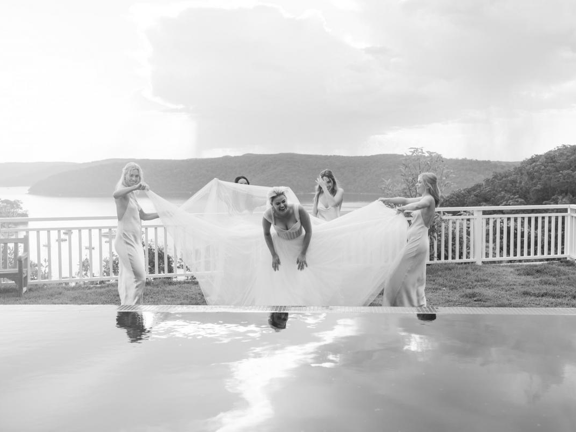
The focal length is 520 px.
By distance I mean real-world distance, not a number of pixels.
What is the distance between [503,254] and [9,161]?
52.8 ft

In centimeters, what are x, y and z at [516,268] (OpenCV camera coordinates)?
(347, 79, 794)

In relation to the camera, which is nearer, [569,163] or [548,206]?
[548,206]

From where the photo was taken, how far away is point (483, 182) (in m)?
20.6

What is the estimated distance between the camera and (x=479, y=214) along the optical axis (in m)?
8.30

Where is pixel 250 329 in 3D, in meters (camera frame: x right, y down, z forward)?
(-0.17, 0.53, 2.47)

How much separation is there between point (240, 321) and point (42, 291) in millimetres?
4836

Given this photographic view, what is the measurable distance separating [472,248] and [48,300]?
239 inches

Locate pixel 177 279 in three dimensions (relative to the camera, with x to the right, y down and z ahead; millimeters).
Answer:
(-1508, 876, 7201)

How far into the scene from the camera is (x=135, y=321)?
2.65 meters

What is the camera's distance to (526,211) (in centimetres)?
2138

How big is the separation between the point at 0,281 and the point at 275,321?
578cm

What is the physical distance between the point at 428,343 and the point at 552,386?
1.76 ft

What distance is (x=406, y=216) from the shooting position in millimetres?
9099

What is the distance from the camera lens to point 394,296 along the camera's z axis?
186 inches

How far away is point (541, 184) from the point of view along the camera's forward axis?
1957 cm

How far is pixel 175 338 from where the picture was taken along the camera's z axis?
235 cm

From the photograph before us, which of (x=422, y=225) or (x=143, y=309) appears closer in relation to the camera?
(x=143, y=309)

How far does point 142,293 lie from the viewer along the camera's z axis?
5.00 m

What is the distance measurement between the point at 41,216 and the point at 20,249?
1.47m

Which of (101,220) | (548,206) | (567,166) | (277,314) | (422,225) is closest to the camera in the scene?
(277,314)

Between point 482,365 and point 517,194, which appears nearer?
point 482,365

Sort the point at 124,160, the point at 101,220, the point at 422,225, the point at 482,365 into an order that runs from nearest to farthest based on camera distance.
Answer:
the point at 482,365 < the point at 422,225 < the point at 101,220 < the point at 124,160
